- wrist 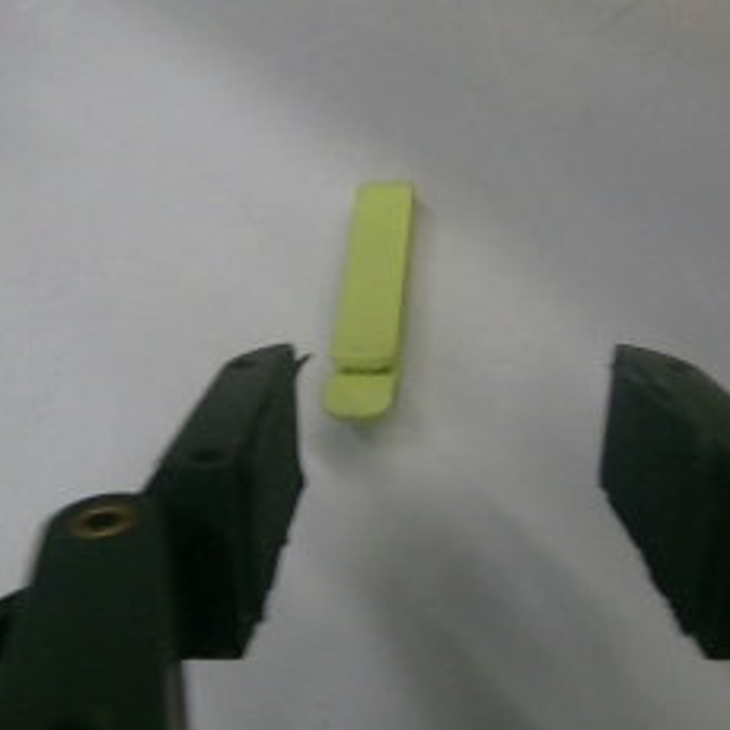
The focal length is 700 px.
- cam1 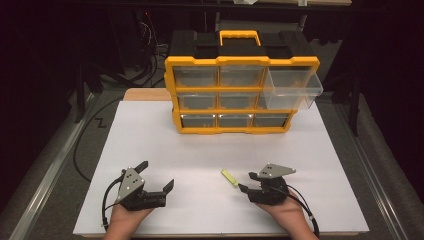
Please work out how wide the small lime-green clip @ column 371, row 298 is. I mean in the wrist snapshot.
0.5 inches

